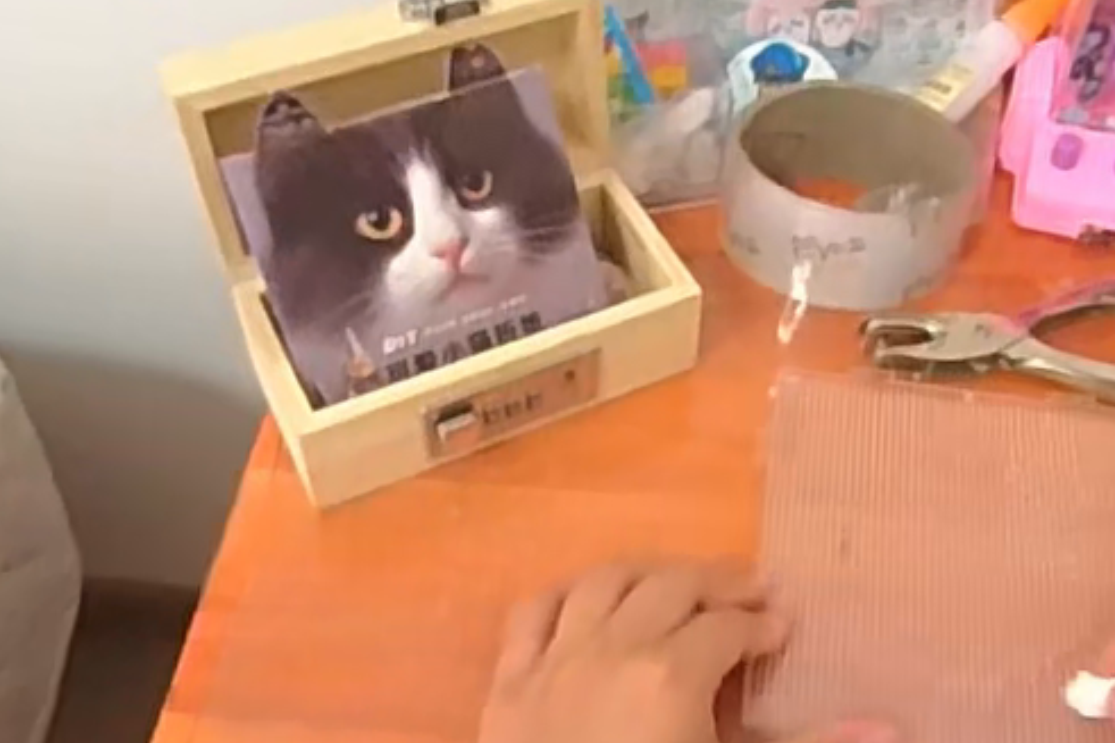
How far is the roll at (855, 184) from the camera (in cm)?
50.4
